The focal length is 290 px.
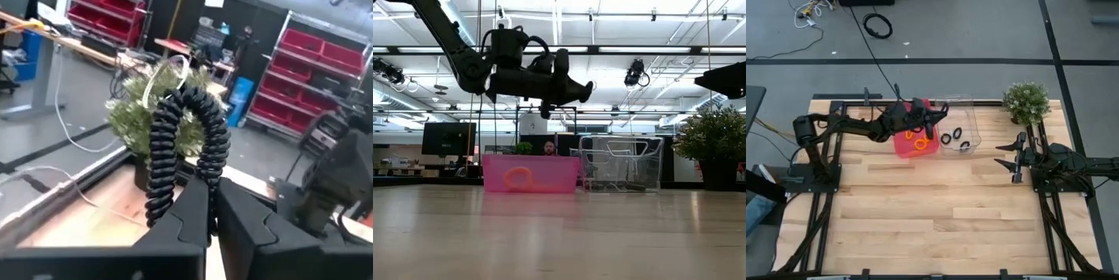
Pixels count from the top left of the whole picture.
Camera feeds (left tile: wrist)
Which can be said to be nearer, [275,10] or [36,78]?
[36,78]

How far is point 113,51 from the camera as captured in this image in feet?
6.13

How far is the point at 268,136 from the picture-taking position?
3.94m

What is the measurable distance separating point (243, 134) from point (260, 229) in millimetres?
3745

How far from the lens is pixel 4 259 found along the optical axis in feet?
0.11

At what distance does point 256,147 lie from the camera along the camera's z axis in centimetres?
344.0

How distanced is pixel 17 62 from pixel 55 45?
0.61m

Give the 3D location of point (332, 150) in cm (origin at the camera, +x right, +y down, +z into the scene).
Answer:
(17.5, 1.3, 33.9)

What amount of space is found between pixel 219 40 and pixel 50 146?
237.6cm

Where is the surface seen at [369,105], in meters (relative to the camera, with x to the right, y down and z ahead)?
(0.249, -0.047, 0.385)

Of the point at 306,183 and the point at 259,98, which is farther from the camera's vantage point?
the point at 259,98

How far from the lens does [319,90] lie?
349.2 cm

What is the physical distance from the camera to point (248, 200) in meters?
0.08

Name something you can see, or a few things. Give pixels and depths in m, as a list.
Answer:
- black spring keychain (162, 149): 0.101 m

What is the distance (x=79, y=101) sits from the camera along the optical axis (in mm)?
3096

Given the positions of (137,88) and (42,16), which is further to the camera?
(42,16)

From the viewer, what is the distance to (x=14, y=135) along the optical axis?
83.25 inches

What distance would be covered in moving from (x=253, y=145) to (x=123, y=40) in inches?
83.35
